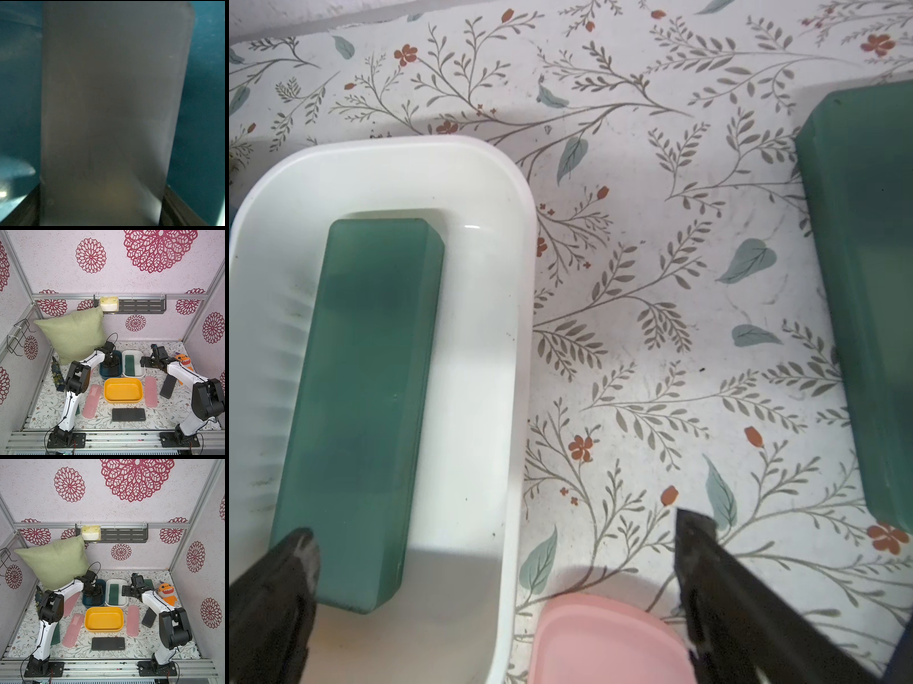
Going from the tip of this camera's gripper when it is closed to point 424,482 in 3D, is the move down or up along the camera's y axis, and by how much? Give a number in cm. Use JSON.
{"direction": "down", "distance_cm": 2.7}

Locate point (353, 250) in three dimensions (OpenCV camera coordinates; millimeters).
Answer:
(-130, -51, 208)

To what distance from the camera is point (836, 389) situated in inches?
8.77

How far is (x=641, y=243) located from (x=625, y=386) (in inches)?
3.12

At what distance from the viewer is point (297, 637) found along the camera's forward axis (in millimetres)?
75

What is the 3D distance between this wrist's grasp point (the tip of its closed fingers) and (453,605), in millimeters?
140

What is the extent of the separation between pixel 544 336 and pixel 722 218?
4.69 inches

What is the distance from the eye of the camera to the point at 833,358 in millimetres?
226

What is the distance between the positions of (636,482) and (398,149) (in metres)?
0.203

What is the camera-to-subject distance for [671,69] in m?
0.260

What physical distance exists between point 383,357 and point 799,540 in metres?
0.225

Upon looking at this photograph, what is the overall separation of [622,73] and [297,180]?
21.4 centimetres

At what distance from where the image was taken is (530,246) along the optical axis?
0.546 feet

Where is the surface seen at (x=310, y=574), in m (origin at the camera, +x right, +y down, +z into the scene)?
(-0.063, 0.053, 0.083)

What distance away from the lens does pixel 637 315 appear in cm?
22.9

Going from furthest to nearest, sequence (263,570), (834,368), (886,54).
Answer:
(886,54)
(834,368)
(263,570)

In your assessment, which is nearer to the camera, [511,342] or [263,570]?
[263,570]

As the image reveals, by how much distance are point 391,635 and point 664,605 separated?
0.140 metres

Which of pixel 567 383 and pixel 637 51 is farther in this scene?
pixel 637 51

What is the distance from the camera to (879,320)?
0.687 ft

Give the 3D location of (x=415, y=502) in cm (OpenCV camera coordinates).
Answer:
(-9.0, 8.6, 20.8)

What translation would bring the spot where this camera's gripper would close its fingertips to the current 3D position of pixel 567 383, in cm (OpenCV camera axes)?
(1.4, -2.7, 12.7)

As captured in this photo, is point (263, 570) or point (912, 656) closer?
point (263, 570)

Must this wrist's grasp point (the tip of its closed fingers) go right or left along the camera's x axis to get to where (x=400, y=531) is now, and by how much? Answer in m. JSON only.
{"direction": "left", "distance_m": 0.074}

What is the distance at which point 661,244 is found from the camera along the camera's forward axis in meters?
0.237

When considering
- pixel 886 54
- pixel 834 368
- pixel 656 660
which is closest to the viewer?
pixel 656 660

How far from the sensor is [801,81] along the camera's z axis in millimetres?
256
